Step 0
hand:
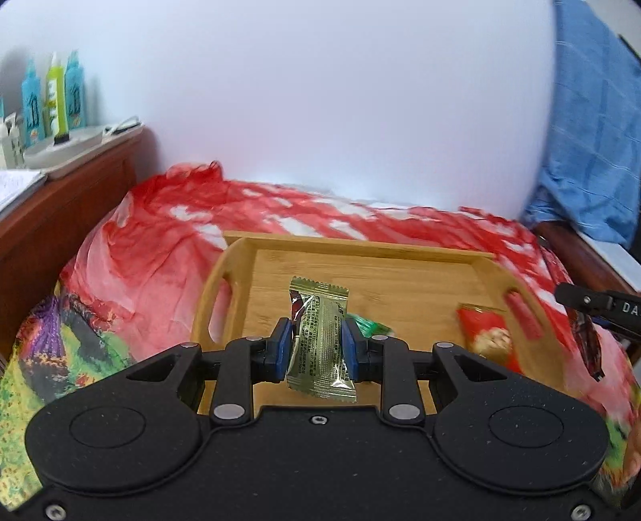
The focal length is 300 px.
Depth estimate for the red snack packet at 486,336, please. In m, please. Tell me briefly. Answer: It's roughly 0.234m from the lens.
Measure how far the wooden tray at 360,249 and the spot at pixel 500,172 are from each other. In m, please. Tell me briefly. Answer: They're about 0.493m apart.
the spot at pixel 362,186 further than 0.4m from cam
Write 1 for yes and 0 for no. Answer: 1
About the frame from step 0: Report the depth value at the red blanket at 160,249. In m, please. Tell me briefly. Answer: Roughly 0.352m.
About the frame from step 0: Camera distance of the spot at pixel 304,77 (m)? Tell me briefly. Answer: 0.509m, roughly.
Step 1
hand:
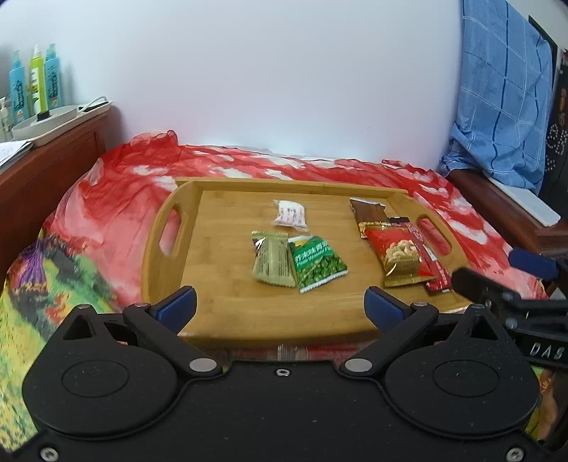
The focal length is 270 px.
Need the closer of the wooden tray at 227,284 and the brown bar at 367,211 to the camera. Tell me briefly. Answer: The wooden tray, I think.
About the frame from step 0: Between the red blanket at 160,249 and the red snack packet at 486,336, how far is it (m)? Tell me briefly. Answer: ~0.387m
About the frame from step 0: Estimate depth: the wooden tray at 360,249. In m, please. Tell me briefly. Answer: The wooden tray at 360,249 sits about 0.365m away.
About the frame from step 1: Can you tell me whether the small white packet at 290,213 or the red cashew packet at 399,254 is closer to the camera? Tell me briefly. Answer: Looks like the red cashew packet.
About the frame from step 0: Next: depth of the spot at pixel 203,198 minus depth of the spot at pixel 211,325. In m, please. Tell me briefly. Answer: About 0.253m further away.
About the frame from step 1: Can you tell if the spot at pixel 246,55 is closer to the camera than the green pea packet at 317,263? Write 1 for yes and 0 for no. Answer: 0
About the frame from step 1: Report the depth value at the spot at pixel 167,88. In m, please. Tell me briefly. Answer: It's roughly 0.545m from the lens.
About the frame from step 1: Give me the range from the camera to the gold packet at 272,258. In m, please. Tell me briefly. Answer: Estimated at 0.259m.
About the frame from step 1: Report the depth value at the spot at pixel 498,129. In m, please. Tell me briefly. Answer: Its depth is about 0.553m.
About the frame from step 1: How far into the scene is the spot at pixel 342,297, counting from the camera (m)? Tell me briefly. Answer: It's about 0.244m away.
